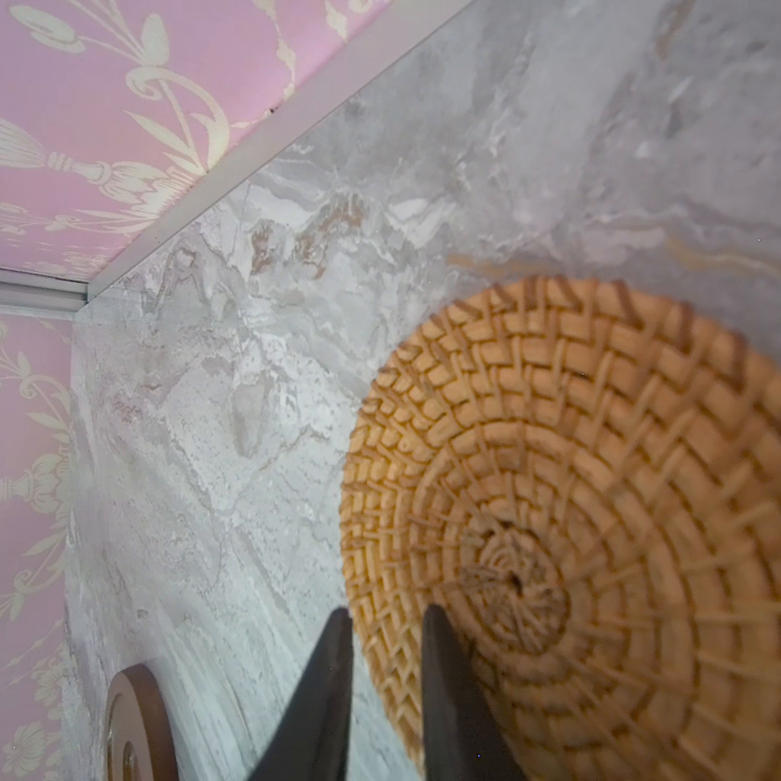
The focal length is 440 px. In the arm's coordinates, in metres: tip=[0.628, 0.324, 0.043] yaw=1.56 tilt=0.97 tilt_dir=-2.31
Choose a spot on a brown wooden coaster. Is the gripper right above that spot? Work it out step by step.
Brown wooden coaster: pixel (603, 486)
Spot straight below the gripper: (417, 615)
Gap right in the picture ≈ 0.044 m
Gap up in the picture ≈ 0.030 m
Picture right, in the arm's axes = (cos(yaw), sin(yaw)) = (cos(1.56), sin(1.56)) = (0.011, 1.000)
Picture up, in the arm's axes = (-sin(yaw), cos(yaw)) = (-1.000, 0.011)
Move = gap right × picture right + gap up × picture up = 0.044 × (0.011, 1.000) + 0.030 × (-1.000, 0.011) = (-0.030, 0.044) m
Target = tip + move = (0.628, 0.324) + (-0.030, 0.044) = (0.598, 0.368) m
Distance to move = √((-0.030)² + 0.044²) = 0.053 m
Lined up (within 0.02 m)? 0.053 ≥ 0.02, so no
